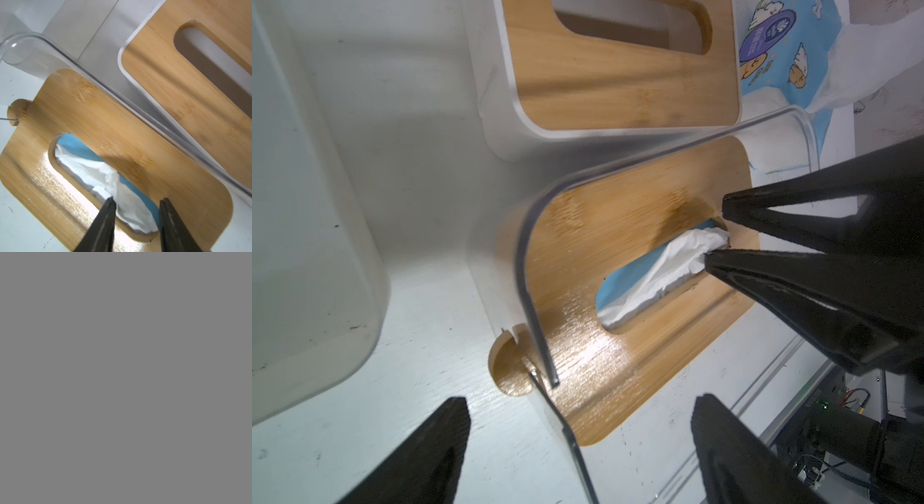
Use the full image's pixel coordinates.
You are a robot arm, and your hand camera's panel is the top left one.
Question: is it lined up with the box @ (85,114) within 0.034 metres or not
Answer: nope

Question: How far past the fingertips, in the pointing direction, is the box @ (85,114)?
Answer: 1.5 inches

